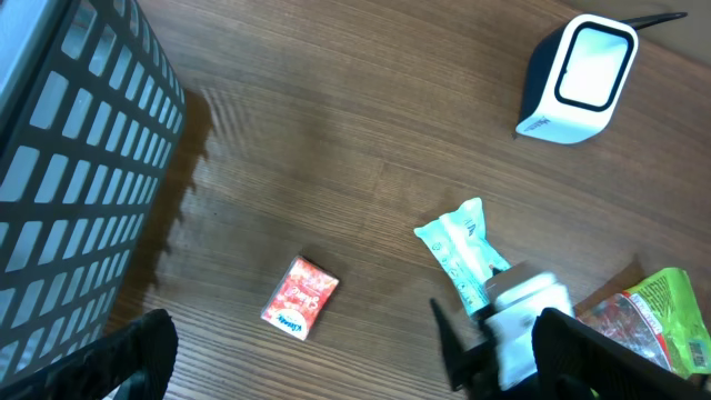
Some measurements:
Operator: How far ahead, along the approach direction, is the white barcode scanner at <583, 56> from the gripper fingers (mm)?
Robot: 342 millimetres
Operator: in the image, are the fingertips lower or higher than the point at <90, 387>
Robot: higher
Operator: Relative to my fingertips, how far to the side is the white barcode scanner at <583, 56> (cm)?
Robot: 24.3 centimetres right
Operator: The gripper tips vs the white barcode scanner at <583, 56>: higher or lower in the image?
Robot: lower
